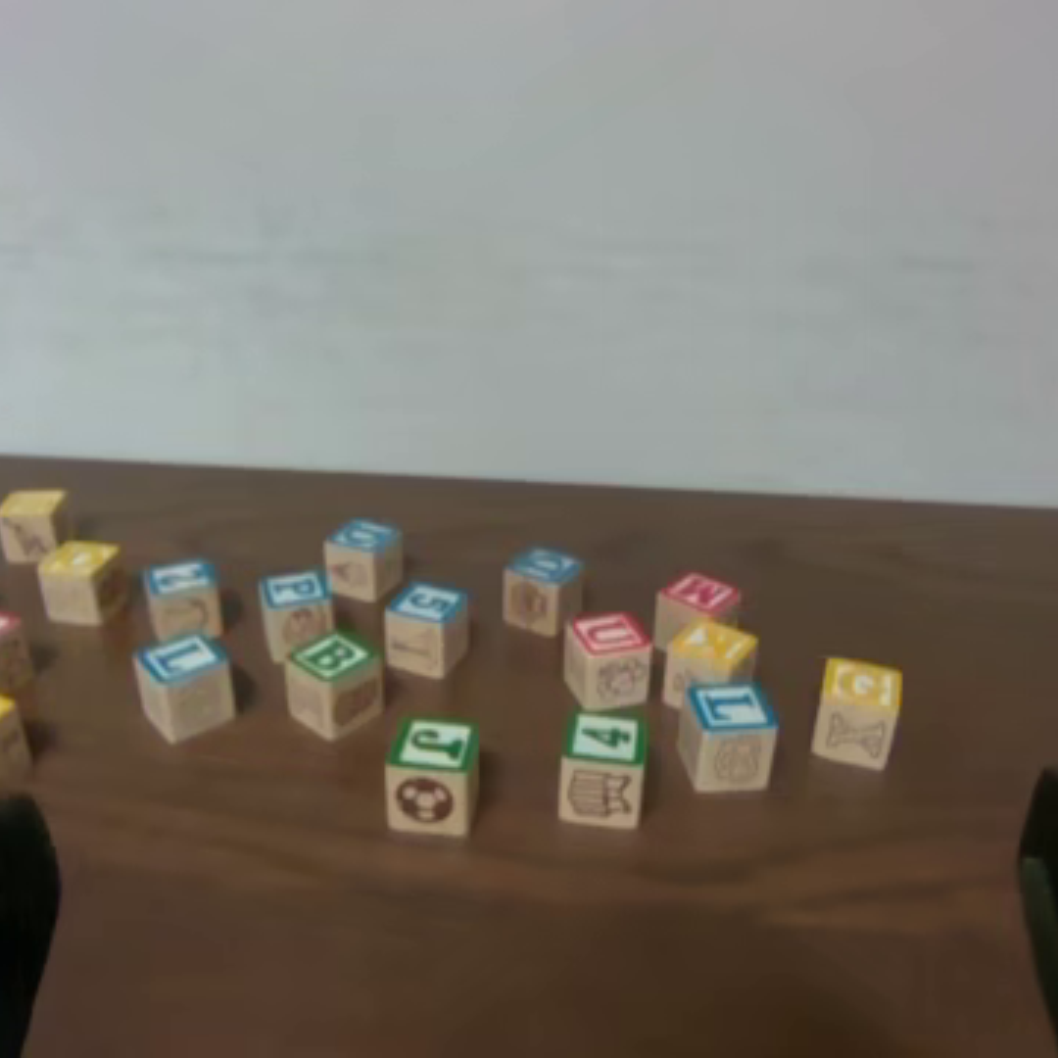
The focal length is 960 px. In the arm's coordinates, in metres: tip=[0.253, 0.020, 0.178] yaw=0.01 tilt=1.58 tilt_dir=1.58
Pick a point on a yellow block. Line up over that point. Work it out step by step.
Yellow block: at (862, 686)
Spot straight below the gripper: below the picture
Offset right in the picture: about 0.141 m
Offset up in the picture: about 0.258 m
Picture right, in the arm's axes = (cos(yaw), sin(yaw)) = (cos(0.01), sin(0.01)) = (1.000, 0.010)
Picture up, in the arm's axes = (-sin(yaw), cos(yaw)) = (-0.010, 1.000)
Move = offset right * picture right + offset up * picture up = 0.141 * (1.000, 0.010) + 0.258 * (-0.010, 1.000) = (0.138, 0.259) m
New position = tip + move = (0.253, 0.020) + (0.138, 0.259) = (0.391, 0.279) m
Distance to move = sqrt(0.138^2 + 0.259^2) = 0.293 m
Already lined up (within 0.02 m)? 0.293 >= 0.02, so no
